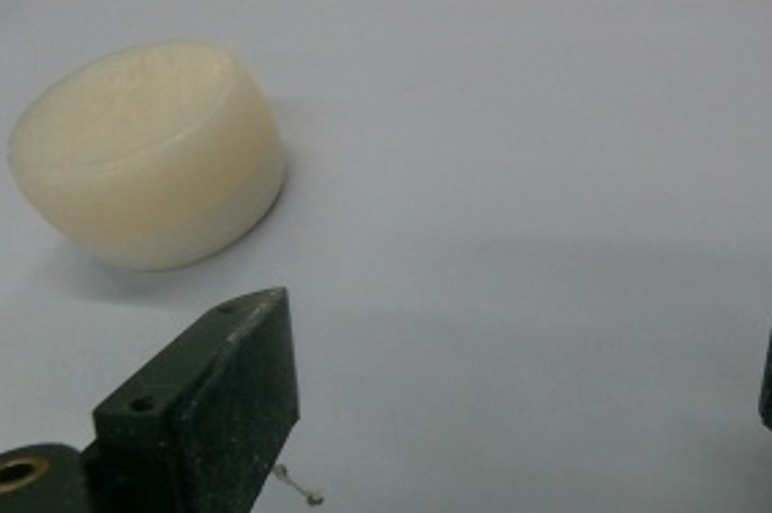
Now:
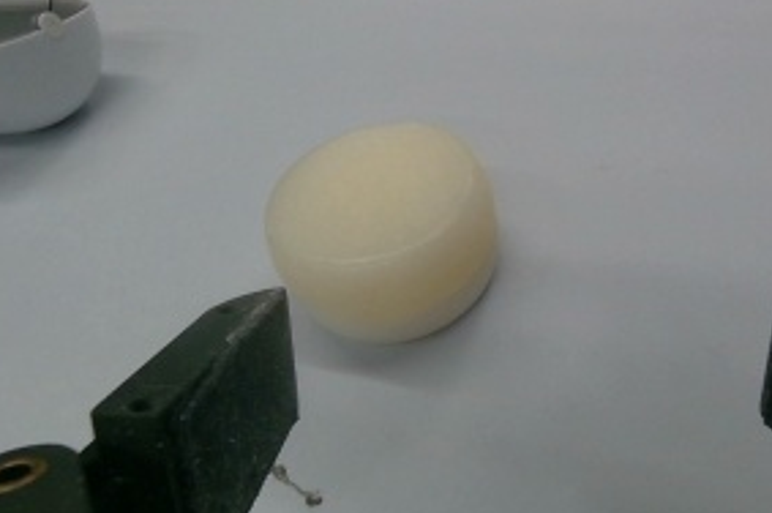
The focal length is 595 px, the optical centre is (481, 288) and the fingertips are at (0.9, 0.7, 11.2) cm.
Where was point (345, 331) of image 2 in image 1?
[106, 256]
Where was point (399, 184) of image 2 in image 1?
[152, 97]
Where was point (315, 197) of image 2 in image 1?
[62, 116]
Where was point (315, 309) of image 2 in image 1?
[72, 233]
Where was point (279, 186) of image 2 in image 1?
[30, 110]
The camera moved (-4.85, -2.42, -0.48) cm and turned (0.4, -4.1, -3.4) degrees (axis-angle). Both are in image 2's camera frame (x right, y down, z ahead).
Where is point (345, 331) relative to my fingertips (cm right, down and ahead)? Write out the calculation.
Match in image 1: (106, 256)
Lens distortion: small
With the camera's turn undone = (106, 256) rotated by (-0.4, 4.1, 3.4) degrees = (165, 241)
Disparity in x = 165 - 345 = -180 px
Pixels from centre = 165 - 481 = -316 px
Depth = (focal length * move right - pixels from centre * move ahead) / disparity = (595 * (-4.85) - (-316) * (-0.48)) / (-180) = (-2885.75 - 151.68) / (-180) = -3037.43 / (-180) = 16.9 cm
Right of the camera = (x - centre x) * depth / focal length = (345 - 481) * 16.9 / 595 = -3.9 cm
Down from the camera = (y - centre y) * depth / focal length = (331 - 288) * 16.9 / 595 = 1.2 cm
Offset = (right, down, depth) - fingertips = (-3.9, 1.2, 16.9) - (0.9, 0.7, 11.2) = (-4.8, 0.5, 5.7) cm
Between the fingers? no
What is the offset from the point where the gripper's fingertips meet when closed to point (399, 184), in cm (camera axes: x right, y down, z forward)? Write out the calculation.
Match in image 1: (152, 97)
Lens distortion: small
With the camera's turn undone = (152, 97) rotated by (-0.4, 4.1, 3.4) degrees = (217, 91)
Disparity in x = 217 - 399 = -182 px
Pixels from centre = 217 - 481 = -264 px
Depth = (focal length * move right - pixels from centre * move ahead) / disparity = (595 * (-4.85) - (-264) * (-0.48)) / (-182) = (-2885.75 - 126.72) / (-182) = -3012.47 / (-182) = 16.6 cm
Right of the camera = (x - centre x) * depth / focal length = (399 - 481) * 16.6 / 595 = -2.3 cm
Down from the camera = (y - centre y) * depth / focal length = (184 - 288) * 16.6 / 595 = -2.9 cm
Offset = (right, down, depth) - fingertips = (-2.3, -2.9, 16.6) - (0.9, 0.7, 11.2) = (-3.2, -3.6, 5.4) cm
Between the fingers? no
